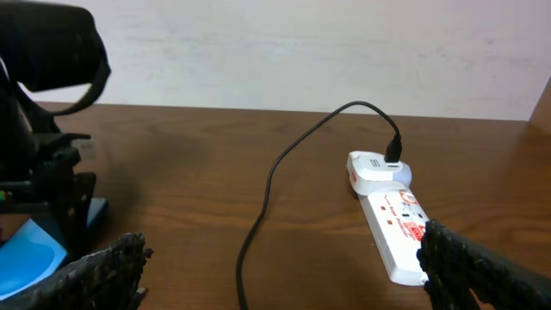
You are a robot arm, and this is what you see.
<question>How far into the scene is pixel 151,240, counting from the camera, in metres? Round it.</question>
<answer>~0.30 m</answer>
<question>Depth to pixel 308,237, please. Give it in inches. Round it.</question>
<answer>~12 in</answer>
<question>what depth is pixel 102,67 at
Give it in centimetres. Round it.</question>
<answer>~26 cm</answer>
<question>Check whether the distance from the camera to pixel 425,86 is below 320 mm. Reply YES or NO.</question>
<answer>NO</answer>
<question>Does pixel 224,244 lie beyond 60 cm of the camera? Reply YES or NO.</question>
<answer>NO</answer>
